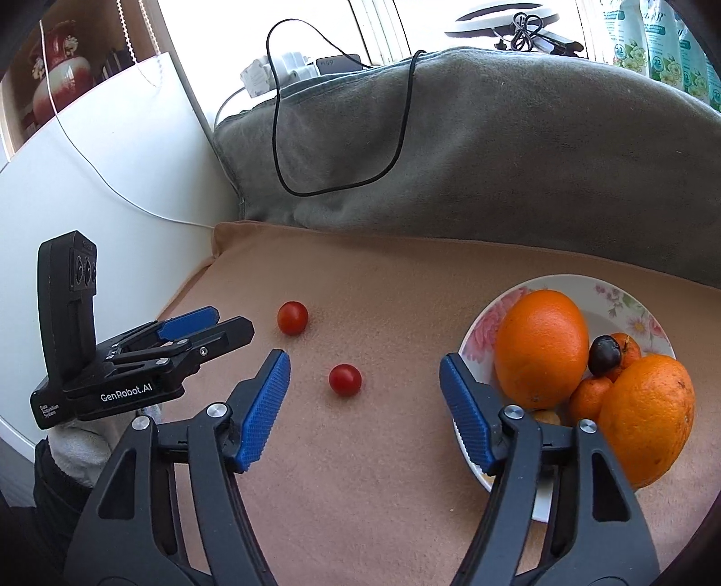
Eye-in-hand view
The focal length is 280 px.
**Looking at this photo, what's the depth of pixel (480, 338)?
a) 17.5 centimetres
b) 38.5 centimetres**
a)

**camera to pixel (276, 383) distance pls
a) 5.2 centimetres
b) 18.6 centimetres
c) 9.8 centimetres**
c)

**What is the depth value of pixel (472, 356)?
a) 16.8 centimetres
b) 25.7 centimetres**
a)

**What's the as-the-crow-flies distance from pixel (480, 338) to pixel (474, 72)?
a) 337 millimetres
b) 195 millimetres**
b)

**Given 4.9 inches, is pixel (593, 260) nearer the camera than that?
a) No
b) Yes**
a)

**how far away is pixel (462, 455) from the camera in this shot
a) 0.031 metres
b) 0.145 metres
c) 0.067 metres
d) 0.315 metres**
b)

